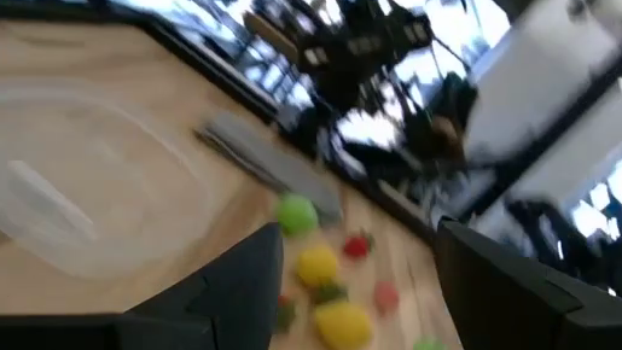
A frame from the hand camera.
Question: What distance is pixel (44, 45) from the camera at? I need it in m. Return JSON.
Answer: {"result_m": 0.44}

Question: Depth to pixel (524, 27), please. I need it in m. Return JSON.
Answer: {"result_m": 2.88}

Question: How far is pixel (455, 229) from me, looking through this camera? I need it in m. Return JSON.
Answer: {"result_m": 0.10}

Question: Is the separation between pixel (524, 97) and the camera under 7 m? Return JSON.
Answer: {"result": true}

